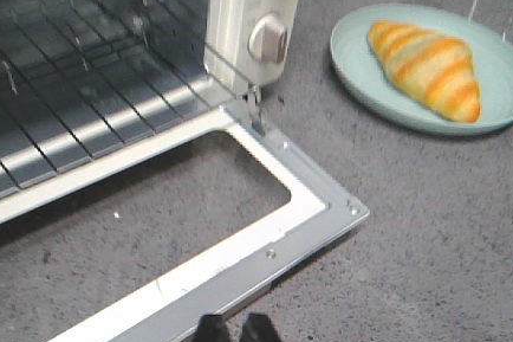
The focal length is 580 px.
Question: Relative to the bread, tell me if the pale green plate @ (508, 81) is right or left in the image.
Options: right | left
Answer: right

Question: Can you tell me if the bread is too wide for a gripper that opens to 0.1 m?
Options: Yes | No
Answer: No

